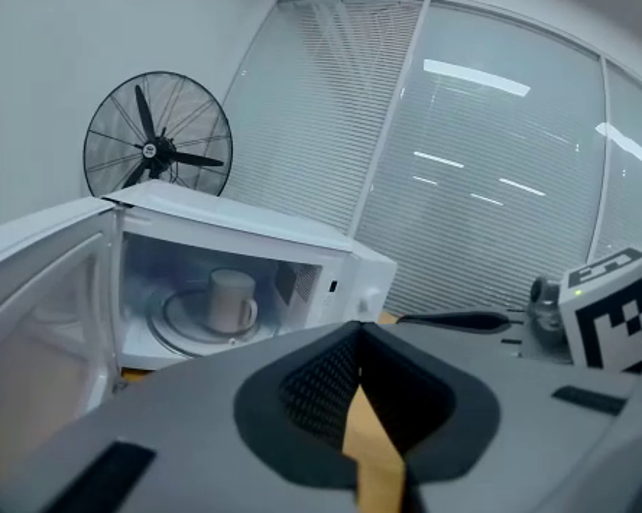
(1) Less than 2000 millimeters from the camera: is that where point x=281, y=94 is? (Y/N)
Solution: Y
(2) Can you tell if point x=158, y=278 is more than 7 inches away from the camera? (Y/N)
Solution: Y
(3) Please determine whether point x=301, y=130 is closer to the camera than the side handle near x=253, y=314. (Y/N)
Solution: N
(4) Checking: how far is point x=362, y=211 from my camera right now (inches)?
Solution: 36.4 inches
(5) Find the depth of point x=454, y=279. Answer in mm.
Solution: 807 millimeters
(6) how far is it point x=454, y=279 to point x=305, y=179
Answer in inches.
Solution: 32.3 inches
